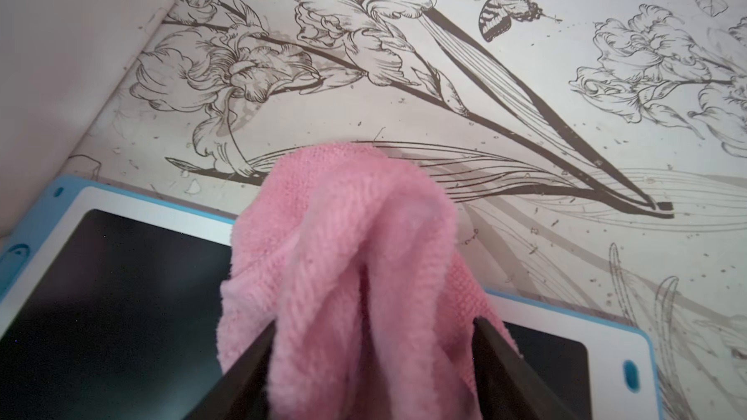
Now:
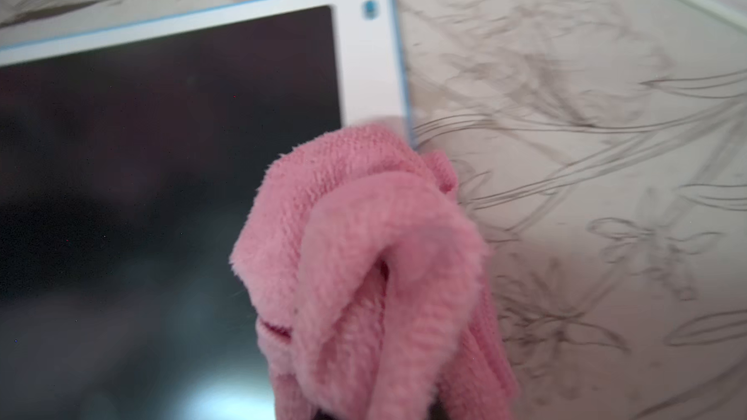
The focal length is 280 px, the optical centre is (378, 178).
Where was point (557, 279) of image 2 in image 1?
out of view
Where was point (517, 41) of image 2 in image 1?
out of view
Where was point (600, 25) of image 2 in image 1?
out of view
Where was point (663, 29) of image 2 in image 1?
out of view
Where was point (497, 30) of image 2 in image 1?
out of view
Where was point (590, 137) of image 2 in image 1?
out of view
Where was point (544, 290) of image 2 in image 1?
out of view
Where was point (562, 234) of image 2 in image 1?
out of view
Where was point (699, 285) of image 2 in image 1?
out of view
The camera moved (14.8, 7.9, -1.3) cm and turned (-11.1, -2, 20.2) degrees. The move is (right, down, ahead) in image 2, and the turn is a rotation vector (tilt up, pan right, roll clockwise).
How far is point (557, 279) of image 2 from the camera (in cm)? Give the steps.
In image 1: out of view, so can't triangulate
Depth ≈ 10.8 cm
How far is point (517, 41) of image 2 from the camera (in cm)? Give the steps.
In image 1: out of view, so can't triangulate
Depth ≈ 13.2 cm
